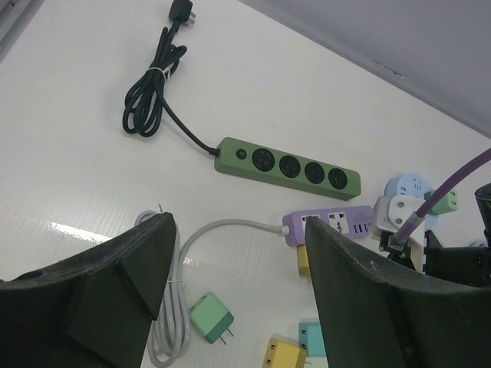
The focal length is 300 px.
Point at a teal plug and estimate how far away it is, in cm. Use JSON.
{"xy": [212, 318], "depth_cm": 35.7}
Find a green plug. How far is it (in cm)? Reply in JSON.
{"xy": [447, 205], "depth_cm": 51.4}
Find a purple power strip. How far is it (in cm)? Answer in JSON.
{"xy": [351, 221], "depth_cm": 47.4}
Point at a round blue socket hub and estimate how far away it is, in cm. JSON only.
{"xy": [411, 184], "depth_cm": 55.6}
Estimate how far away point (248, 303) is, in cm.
40.5
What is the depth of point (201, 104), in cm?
46.9
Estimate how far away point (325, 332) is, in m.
0.108
